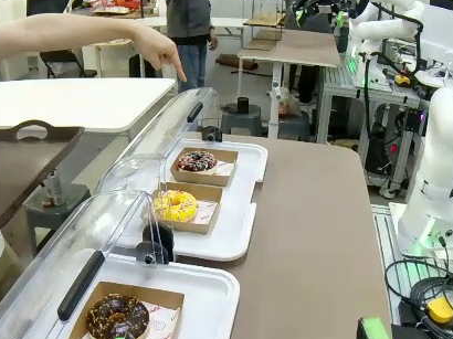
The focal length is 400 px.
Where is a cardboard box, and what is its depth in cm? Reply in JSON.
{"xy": [229, 157], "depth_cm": 99.6}
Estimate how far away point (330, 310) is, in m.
0.614
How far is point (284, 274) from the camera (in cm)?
68.1
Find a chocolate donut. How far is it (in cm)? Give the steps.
Location: (197, 160)
Edge pixels: (178, 161), (217, 161)
Size in pixels = 217 − 178 = 39 px
Real size ≈ 9.2 cm
Depth = focal length × real size / size in pixels = 400 × 9.2 / 39 = 94.4 cm
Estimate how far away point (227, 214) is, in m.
0.813
